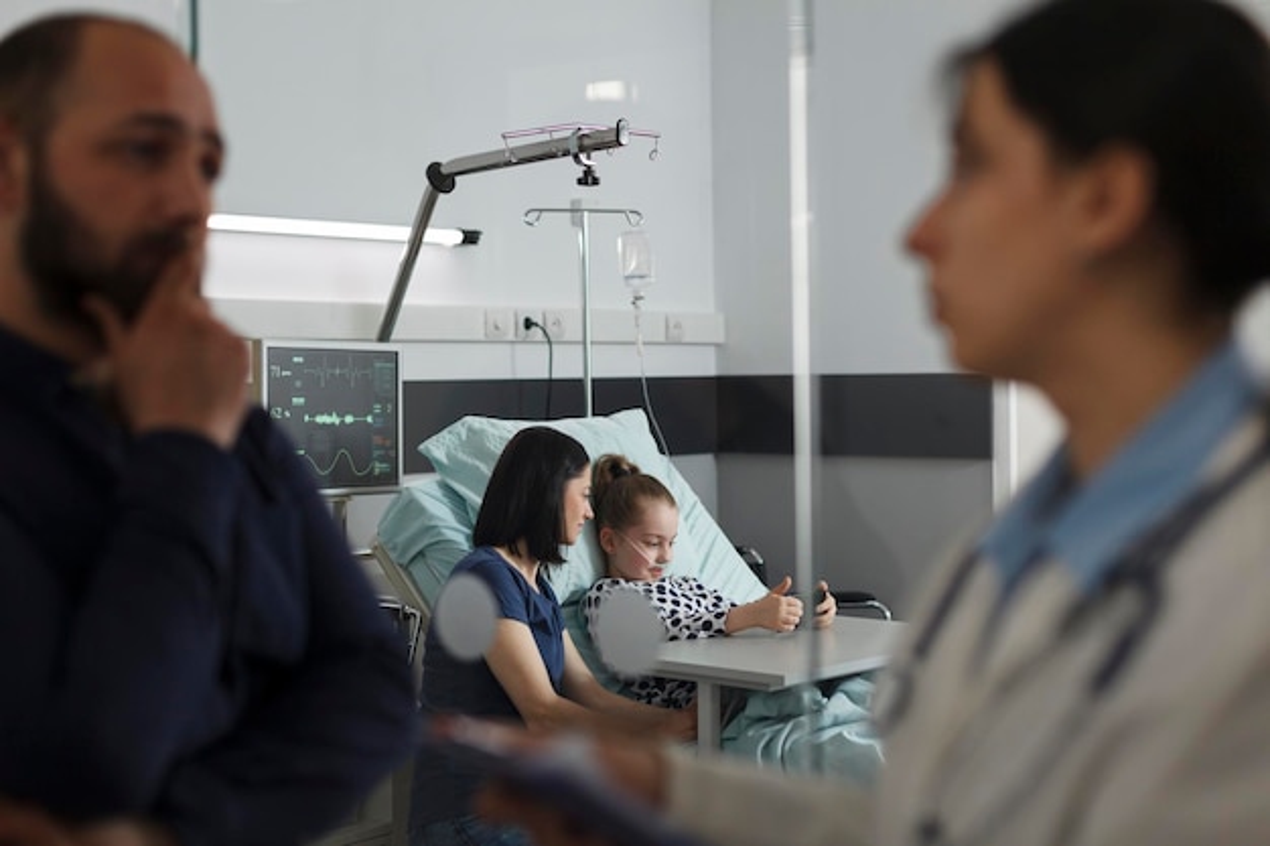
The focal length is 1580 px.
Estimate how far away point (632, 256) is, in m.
2.502
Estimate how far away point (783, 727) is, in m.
2.221
